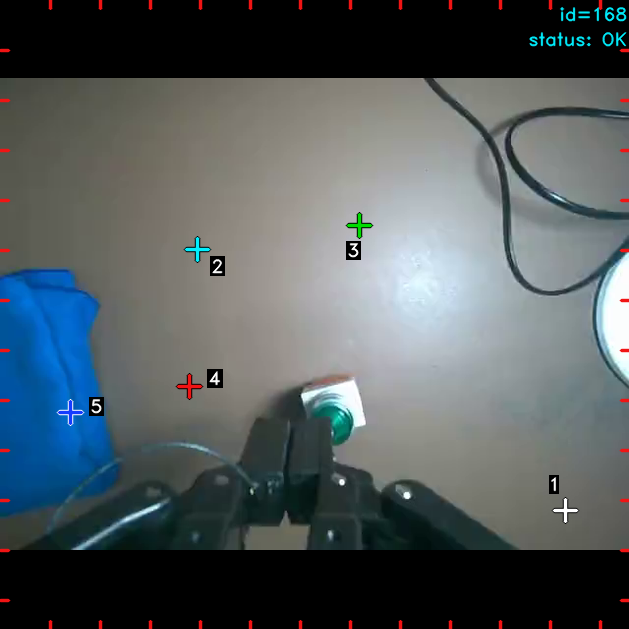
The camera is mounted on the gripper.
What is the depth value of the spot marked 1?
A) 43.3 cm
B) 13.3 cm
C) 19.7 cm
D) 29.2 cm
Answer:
D
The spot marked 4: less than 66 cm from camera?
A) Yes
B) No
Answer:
A
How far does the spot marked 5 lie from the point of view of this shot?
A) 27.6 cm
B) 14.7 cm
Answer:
A
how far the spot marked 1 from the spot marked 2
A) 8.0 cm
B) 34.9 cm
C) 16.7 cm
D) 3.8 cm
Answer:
B
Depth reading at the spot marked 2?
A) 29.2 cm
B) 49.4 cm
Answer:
A
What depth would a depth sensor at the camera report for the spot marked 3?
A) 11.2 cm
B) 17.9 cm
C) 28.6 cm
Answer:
C
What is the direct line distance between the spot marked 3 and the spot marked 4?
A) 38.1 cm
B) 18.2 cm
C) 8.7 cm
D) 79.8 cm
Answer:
B
